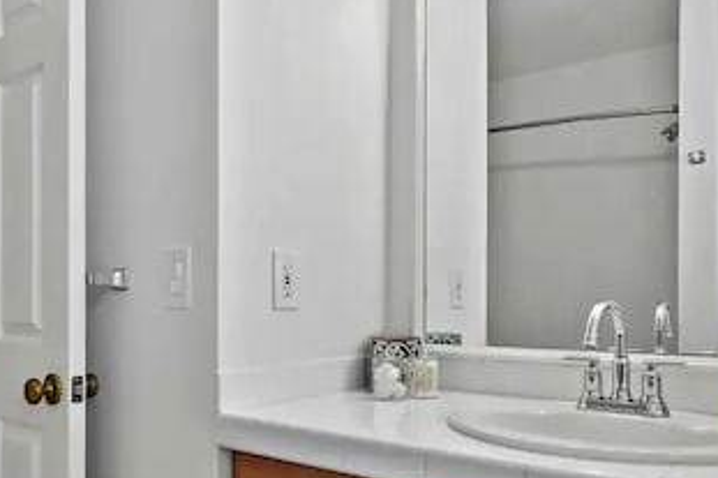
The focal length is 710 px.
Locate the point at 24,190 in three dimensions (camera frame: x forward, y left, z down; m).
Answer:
(1.54, 0.73, -0.10)

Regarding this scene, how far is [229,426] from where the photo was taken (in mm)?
1299

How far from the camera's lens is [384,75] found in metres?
1.85

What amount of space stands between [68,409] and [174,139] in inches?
23.1

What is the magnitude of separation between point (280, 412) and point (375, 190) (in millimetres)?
675

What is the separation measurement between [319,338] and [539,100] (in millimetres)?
745

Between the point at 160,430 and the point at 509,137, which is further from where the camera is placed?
the point at 509,137

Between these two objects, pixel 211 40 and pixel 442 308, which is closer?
pixel 211 40

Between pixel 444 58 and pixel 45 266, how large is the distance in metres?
1.06

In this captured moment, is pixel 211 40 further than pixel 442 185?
No

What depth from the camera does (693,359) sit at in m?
1.38

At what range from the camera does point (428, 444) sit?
1.03 meters

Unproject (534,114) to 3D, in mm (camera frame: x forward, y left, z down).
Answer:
(1690, -403, -283)

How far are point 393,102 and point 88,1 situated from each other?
78 centimetres

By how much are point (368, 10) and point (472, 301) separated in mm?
760

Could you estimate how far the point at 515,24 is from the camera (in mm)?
1742

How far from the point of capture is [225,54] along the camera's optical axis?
141 centimetres

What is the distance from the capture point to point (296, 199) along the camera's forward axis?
5.11 feet

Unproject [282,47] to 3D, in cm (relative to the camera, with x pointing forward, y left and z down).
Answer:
(155, 16, -40)

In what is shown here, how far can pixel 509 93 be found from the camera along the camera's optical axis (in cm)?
174

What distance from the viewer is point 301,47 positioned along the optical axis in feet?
5.23
